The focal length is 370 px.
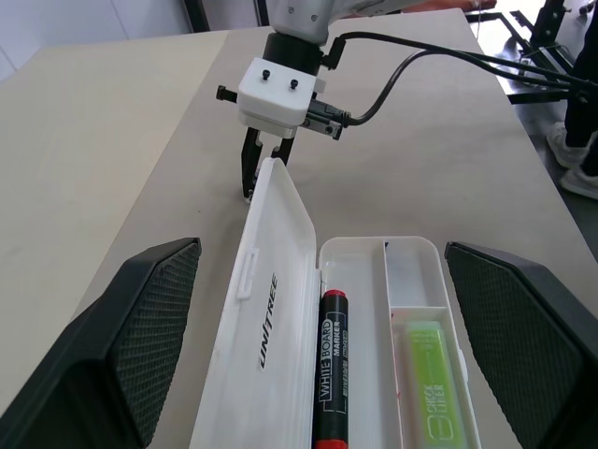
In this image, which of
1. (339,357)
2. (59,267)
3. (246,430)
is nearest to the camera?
(246,430)

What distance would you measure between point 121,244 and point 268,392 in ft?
0.70

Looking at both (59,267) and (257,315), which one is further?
(59,267)

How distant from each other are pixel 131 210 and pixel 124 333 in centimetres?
31.7

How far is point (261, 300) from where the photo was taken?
183 mm

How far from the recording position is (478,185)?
1.018 feet

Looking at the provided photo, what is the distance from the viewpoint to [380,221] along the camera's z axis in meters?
0.30

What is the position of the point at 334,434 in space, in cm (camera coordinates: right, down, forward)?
(1.9, 10.4, 18.6)

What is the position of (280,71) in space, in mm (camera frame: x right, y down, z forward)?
(-11, -105, 247)

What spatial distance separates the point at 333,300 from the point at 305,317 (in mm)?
21

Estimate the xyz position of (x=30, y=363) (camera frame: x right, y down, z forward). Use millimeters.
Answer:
(-187, 95, 256)

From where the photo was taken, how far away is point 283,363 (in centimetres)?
19.7

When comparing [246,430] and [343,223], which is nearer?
[246,430]

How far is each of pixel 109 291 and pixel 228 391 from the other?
3.41 inches

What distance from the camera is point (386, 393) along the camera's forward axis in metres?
0.21

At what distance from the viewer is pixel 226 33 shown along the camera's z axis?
61.3cm

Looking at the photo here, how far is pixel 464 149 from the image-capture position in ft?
1.13

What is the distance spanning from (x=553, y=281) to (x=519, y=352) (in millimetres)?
15

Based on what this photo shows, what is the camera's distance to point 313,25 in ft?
0.83

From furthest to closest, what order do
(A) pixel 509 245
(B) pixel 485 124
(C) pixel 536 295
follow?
1. (B) pixel 485 124
2. (A) pixel 509 245
3. (C) pixel 536 295

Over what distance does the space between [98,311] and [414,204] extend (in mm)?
277

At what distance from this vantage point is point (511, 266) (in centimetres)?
7.4

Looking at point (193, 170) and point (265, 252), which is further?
point (193, 170)
